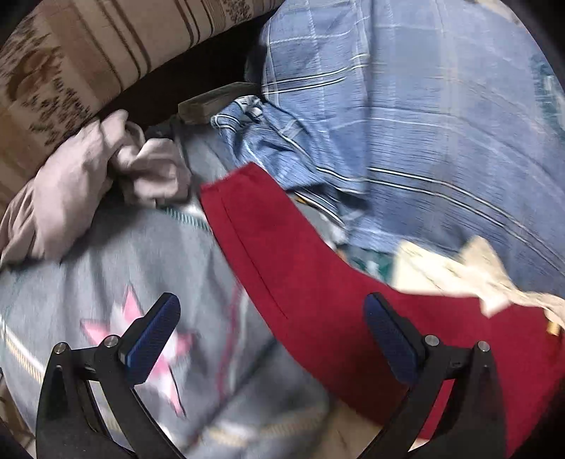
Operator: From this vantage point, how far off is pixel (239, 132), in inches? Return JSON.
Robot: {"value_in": 9.6}
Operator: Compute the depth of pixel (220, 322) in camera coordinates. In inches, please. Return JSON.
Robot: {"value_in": 6.9}
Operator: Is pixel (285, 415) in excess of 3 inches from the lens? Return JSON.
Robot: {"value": true}
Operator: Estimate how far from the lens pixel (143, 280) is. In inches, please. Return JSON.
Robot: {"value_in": 6.2}
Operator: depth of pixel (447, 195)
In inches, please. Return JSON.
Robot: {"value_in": 7.3}
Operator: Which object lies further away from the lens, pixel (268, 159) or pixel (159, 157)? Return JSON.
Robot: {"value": "pixel (268, 159)"}
